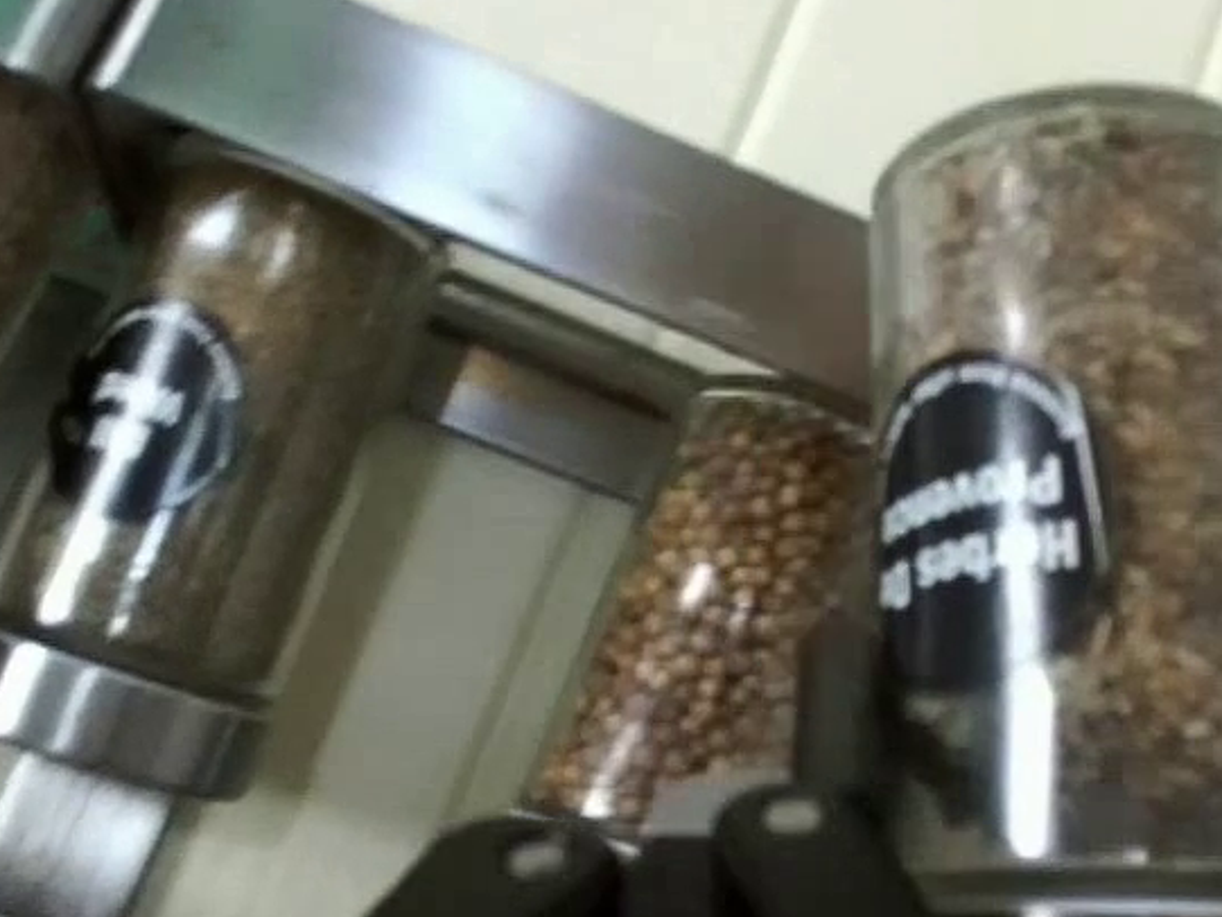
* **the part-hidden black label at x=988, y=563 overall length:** 1.2 inches.
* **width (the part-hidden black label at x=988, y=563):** 0.8 inches.
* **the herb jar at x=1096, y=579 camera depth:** 5.6 inches.
